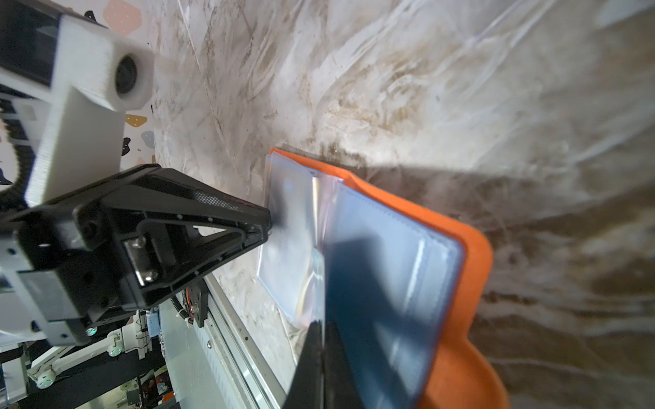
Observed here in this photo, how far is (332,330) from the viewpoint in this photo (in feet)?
0.28

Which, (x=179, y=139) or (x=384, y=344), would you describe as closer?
(x=384, y=344)

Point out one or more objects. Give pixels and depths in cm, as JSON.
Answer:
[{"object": "teal VIP credit card", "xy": [375, 283], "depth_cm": 8.7}]

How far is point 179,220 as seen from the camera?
0.12 m

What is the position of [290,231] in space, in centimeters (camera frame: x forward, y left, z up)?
(14.3, 2.1, -1.7)

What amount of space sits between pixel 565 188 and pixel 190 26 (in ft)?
1.16

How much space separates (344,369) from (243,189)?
17.0 cm

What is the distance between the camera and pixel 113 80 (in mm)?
105

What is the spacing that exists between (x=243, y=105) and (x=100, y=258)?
0.446 ft

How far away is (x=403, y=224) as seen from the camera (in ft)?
0.26

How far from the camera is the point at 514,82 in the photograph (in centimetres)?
6.9

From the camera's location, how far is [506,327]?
0.08 m

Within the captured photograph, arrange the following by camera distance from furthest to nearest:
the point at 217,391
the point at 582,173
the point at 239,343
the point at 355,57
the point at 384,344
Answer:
1. the point at 217,391
2. the point at 239,343
3. the point at 355,57
4. the point at 384,344
5. the point at 582,173

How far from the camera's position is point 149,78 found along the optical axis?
12.7 cm

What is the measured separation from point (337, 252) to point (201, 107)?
0.25 m

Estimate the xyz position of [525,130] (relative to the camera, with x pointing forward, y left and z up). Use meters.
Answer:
(0.069, -0.061, 0.020)

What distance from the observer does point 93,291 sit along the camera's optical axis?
114 mm

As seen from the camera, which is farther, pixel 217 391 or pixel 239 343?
pixel 217 391
